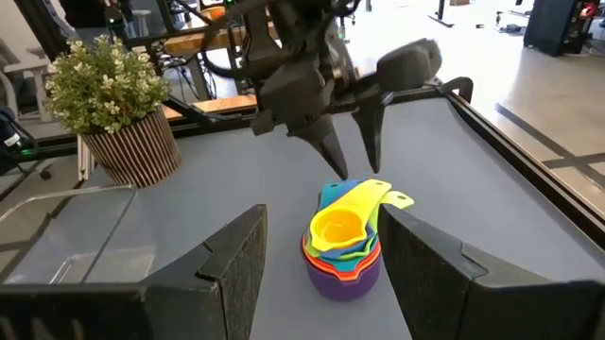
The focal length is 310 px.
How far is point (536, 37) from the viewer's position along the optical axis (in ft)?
8.870

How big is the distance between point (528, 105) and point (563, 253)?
2176 millimetres

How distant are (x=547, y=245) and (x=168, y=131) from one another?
0.562 meters

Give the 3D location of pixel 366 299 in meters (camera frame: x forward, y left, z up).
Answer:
(0.314, -0.067, -0.131)

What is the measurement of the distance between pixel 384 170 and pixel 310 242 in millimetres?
226

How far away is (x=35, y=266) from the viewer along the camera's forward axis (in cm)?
41.7

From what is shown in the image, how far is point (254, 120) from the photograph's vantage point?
0.329 metres

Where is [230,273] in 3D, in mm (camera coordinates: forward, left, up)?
(64, 14, -21)

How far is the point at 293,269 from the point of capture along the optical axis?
356 mm

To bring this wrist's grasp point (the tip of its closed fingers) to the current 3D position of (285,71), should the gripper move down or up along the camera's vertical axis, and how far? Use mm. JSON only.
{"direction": "up", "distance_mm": 99}

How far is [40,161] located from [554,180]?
95.3 centimetres

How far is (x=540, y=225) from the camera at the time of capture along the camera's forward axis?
0.357 meters

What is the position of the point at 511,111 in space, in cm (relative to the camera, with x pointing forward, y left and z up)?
(200.4, -138.0, 38.2)

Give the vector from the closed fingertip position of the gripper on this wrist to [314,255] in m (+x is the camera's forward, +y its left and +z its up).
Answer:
(0.181, -0.003, -0.061)

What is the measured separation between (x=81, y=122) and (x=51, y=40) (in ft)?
0.713

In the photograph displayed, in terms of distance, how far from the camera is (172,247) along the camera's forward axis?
1.344 feet

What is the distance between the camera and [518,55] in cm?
272.5

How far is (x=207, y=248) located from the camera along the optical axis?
0.239ft

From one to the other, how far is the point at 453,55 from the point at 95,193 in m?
3.226

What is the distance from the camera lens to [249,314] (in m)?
0.082

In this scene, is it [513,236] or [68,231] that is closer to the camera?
[513,236]

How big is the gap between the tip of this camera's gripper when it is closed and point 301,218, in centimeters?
31.4

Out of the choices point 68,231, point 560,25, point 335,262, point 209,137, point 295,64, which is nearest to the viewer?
point 295,64

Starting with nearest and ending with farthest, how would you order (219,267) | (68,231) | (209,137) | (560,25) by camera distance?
(219,267)
(68,231)
(209,137)
(560,25)

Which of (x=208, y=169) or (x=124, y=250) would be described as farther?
(x=208, y=169)

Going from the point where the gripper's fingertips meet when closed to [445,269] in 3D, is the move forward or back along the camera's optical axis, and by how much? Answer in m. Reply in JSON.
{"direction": "back", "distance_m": 0.041}

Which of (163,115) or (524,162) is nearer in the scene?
(524,162)
